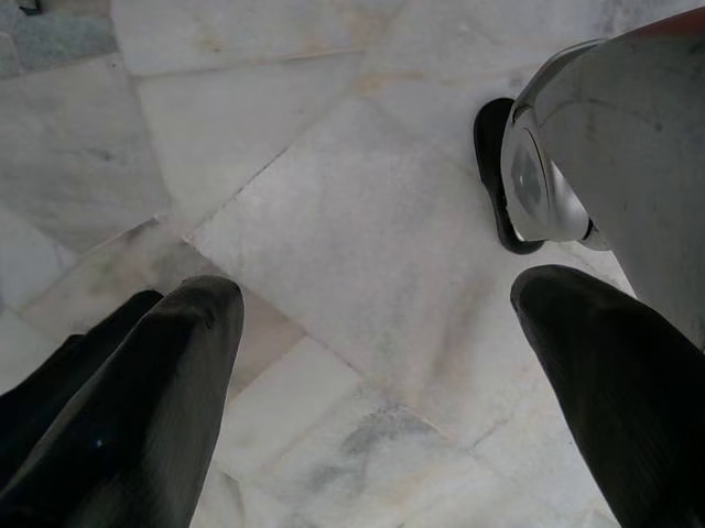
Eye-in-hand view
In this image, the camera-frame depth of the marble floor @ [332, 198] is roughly 25 in.
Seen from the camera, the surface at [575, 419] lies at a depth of 3 in.
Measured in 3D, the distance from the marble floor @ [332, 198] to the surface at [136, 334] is 22 in.
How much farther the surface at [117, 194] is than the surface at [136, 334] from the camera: 24 in.
